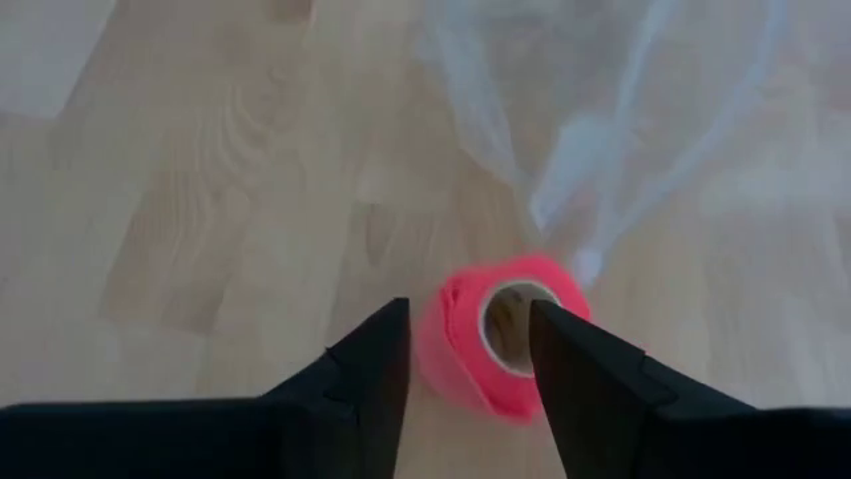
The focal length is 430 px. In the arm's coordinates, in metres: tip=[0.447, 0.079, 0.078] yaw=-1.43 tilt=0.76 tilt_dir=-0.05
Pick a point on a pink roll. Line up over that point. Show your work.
Pink roll: at (471, 338)
Going straight down, the gripper lands at: (450, 330)
Offset right in the picture ≈ 0.006 m
Offset up in the picture ≈ -0.003 m
Picture right, in the arm's axes = (cos(yaw), sin(yaw)) = (cos(-1.43), sin(-1.43)) = (0.140, -0.990)
Picture up, in the arm's axes = (-sin(yaw), cos(yaw)) = (0.990, 0.140)
Move = offset right × picture right + offset up × picture up = 0.006 × (0.140, -0.990) + (-0.003) × (0.990, 0.140) = (-0.002, -0.006) m
Target = tip + move = (0.447, 0.079) + (-0.002, -0.006) = (0.445, 0.073) m
Distance to move = √((-0.002)² + (-0.006)²) = 0.006 m
Lined up before the move (within 0.02 m)? 0.006 < 0.02, so yes
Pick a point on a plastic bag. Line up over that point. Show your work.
Plastic bag: at (601, 87)
Going straight down, the gripper lands at: (450, 330)
Offset right in the picture ≈ 0.102 m
Offset up in the picture ≈ 0.148 m
Picture right, in the arm's axes = (cos(yaw), sin(yaw)) = (cos(-1.43), sin(-1.43)) = (0.140, -0.990)
Picture up, in the arm's axes = (-sin(yaw), cos(yaw)) = (0.990, 0.140)
Move = offset right × picture right + offset up × picture up = 0.102 × (0.140, -0.990) + 0.148 × (0.990, 0.140) = (0.161, -0.080) m
Target = tip + move = (0.447, 0.079) + (0.161, -0.080) = (0.608, -0.001) m
Distance to move = √(0.161² + (-0.080)²) = 0.180 m
Lined up before the move (within 0.02 m)? 0.180 ≥ 0.02, so no
